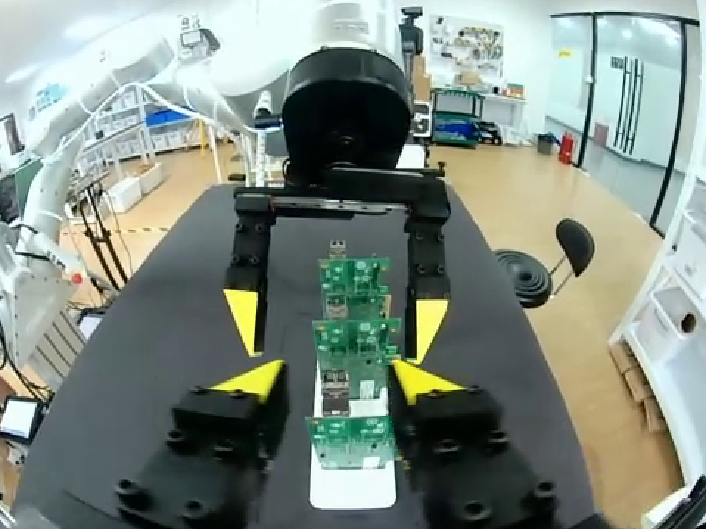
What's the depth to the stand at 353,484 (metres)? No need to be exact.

about 0.24 m

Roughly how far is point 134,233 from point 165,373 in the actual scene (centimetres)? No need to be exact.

about 245 cm

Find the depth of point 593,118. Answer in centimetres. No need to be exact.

about 294 cm

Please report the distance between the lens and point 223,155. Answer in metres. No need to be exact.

about 3.36 m

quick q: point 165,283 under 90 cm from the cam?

yes

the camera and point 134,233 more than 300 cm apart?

no

